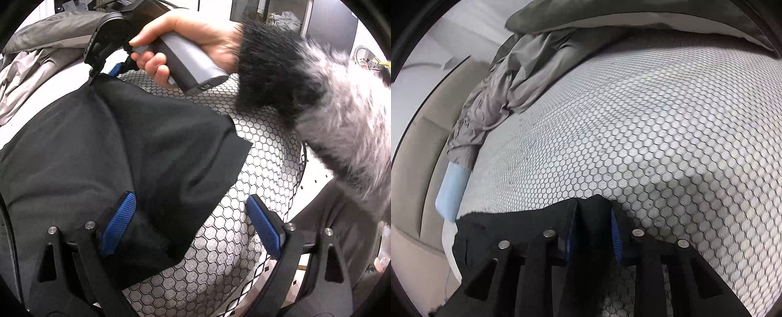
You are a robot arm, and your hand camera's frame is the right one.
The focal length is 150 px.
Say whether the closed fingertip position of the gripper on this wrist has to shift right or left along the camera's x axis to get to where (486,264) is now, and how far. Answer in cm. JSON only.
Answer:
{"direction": "left", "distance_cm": 5.2}

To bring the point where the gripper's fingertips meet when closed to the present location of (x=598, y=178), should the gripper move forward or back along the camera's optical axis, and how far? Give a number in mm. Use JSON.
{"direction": "forward", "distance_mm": 31}

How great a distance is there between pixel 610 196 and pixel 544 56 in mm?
502

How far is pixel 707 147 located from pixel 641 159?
2.81 inches

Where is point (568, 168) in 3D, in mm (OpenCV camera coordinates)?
(-27, 3, 190)

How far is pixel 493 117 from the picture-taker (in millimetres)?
607

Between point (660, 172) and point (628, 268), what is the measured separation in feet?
0.298

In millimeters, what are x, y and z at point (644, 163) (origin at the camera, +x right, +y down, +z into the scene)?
(54, -3, 142)

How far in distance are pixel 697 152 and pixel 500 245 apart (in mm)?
171

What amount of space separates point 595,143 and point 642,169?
7.1 cm

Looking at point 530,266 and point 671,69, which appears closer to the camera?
point 530,266

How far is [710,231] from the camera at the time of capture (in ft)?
0.261

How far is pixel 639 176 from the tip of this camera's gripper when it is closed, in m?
0.055

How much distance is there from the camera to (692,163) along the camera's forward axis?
0.377 ft

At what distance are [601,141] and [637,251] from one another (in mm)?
139

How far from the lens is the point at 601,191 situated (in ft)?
0.493

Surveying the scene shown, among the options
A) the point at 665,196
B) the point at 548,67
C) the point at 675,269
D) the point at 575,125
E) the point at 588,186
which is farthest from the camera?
the point at 548,67

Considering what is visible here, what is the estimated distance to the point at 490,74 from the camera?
2.352ft

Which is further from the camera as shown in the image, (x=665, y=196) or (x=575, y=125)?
(x=575, y=125)

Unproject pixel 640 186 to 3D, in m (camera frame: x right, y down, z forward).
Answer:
(0.047, 0.018, 0.132)

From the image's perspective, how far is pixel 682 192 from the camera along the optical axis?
0.108 m

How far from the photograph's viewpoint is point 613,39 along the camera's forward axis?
33.9 cm

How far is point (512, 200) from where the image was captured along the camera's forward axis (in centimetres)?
23.5

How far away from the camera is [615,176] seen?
15.2 centimetres

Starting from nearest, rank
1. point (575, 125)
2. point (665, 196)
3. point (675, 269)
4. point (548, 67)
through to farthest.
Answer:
point (675, 269), point (665, 196), point (575, 125), point (548, 67)

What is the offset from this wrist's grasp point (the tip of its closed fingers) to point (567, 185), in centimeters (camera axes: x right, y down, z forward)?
(-2.8, -1.4, 4.9)

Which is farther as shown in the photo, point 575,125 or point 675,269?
point 575,125
